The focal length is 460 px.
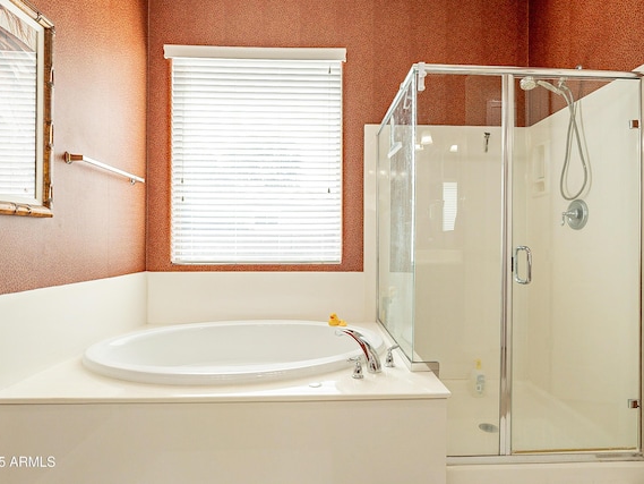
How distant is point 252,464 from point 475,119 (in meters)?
1.64

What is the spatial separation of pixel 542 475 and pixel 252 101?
2.43 m

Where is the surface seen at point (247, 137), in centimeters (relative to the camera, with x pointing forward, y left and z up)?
(283, 46, 64)

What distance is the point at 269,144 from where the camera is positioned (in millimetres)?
2832

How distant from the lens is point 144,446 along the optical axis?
1.48 m

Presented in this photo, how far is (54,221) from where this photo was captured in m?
1.87

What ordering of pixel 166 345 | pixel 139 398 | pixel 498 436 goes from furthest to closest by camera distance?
pixel 166 345
pixel 498 436
pixel 139 398

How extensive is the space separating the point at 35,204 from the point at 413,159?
1.50 meters

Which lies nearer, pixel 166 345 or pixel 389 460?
pixel 389 460

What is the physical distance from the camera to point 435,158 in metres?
2.04

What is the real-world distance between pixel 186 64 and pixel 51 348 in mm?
1827

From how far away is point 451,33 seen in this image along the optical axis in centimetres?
287

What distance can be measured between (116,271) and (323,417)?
150 centimetres

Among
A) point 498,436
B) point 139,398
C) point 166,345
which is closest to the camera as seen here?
point 139,398

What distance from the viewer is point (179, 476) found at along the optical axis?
1.48m

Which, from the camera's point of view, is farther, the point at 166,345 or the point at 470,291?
the point at 166,345

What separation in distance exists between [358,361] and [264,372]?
35 centimetres

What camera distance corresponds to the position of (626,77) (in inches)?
70.6

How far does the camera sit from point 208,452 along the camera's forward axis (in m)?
1.49

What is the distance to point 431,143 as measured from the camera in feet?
6.61

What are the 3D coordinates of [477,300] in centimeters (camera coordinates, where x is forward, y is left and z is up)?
(201, -69, -26)

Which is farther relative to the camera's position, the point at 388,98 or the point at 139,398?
the point at 388,98

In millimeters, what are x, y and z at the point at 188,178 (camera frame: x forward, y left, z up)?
(2842, 822, 391)
